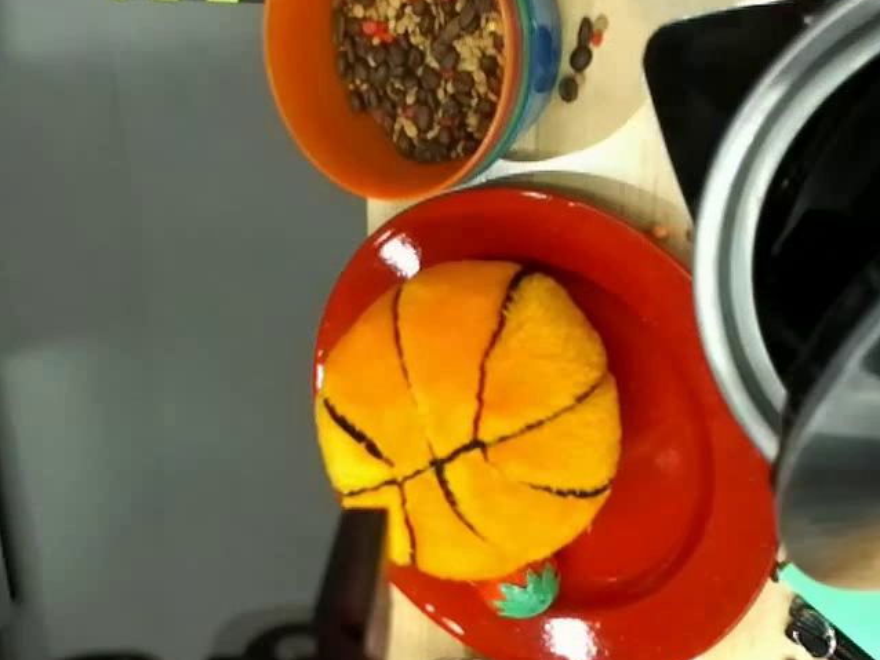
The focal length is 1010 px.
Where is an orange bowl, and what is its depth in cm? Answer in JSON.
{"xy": [346, 145], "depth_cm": 45.4}
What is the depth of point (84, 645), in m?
2.78
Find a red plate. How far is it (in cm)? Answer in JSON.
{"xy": [665, 569], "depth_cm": 49.7}
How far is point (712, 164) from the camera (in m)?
0.20
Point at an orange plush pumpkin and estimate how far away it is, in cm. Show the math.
Pixel: (468, 397)
Opposite edges: (403, 285), (540, 558)
Size in the image = √((540 − 403)² + (558 − 285)²) = 305 px
Actual size ≈ 13.4 cm
Distance from the camera = focal length × actual size / size in the image = 1010 × 13.4 / 305 = 44.4 cm
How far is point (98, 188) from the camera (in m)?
2.10
